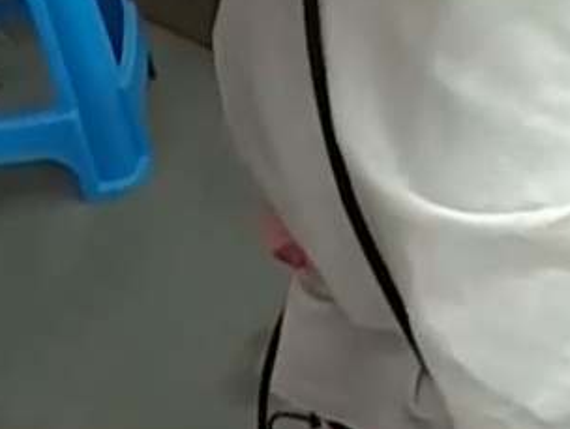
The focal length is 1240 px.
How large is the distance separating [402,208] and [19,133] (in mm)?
1429

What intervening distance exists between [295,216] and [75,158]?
1.18 metres

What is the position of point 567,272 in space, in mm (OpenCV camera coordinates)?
(73, 15, 318)

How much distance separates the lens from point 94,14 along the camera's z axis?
162.2cm

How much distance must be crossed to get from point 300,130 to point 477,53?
16.6 cm

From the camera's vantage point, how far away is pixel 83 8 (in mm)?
1601

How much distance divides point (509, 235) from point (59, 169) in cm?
141.6

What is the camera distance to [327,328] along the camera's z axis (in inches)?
25.42

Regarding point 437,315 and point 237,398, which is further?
point 237,398

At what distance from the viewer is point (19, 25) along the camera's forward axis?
187.7cm

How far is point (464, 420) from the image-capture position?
351 mm

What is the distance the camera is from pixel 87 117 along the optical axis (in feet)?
5.46

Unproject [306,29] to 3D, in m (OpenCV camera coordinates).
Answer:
(0.007, -0.063, 0.420)

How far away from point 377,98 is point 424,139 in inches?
0.87

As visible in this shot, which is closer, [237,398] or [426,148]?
[426,148]

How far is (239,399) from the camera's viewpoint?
141.1cm

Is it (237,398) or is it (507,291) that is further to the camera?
(237,398)

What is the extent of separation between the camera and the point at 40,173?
66.75 inches

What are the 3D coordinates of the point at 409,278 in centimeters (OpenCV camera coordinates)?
(3.5, 1.8, 35.0)

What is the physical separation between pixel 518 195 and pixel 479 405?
62 millimetres

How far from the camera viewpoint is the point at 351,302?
21.94 inches
